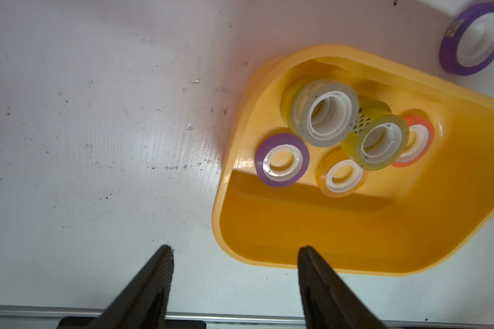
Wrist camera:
lateral correction for the red-orange roll at (417, 142) (millimetres; positive means right): 190
move to the tall yellow-green roll at (381, 141) in tool frame (millimetres; count right and up and forward as positive): (131, 6, 101)
fingertip closer (the yellow-orange roll at (341, 174) or the small purple roll at (282, 159)): small purple roll
fingers to the red-orange roll at (417, 142) forward along the approach axis (millimetres): 128
